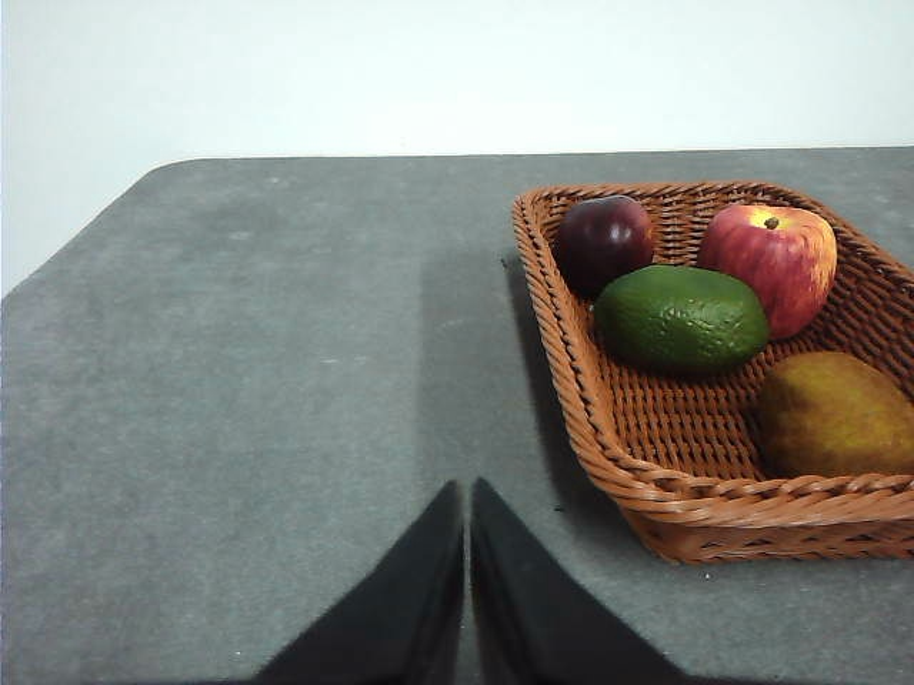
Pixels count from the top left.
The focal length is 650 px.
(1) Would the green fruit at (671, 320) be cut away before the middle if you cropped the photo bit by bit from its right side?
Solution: Yes.
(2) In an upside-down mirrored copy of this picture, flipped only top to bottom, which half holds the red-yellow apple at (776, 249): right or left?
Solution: Right.
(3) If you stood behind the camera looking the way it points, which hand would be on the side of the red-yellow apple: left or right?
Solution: Right.
